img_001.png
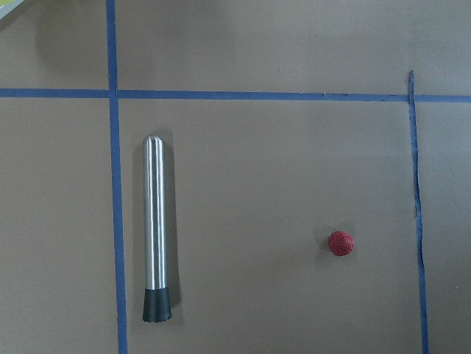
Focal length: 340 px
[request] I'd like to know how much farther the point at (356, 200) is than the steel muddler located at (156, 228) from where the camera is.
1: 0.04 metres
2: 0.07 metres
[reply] 2
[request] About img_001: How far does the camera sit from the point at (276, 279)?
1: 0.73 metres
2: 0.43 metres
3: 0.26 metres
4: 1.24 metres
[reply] 2
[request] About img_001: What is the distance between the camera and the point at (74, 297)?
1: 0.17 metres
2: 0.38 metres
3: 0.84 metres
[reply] 2
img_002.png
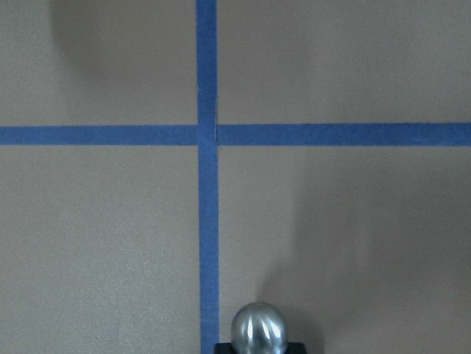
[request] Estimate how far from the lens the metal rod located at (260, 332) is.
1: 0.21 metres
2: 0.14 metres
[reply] 2
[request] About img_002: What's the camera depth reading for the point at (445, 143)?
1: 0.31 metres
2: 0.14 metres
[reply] 2
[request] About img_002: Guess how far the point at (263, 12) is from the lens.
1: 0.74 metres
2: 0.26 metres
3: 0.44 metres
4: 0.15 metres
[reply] 4
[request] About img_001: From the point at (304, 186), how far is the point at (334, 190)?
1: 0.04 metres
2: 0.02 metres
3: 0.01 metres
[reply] 1
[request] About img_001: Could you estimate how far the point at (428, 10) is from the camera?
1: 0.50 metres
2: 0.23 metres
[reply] 1
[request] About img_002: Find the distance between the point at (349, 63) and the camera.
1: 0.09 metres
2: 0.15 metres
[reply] 2
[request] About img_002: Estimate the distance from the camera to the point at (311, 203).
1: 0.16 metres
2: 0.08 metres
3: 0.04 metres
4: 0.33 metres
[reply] 1
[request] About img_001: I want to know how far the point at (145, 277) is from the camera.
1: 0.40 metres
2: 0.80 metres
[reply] 1
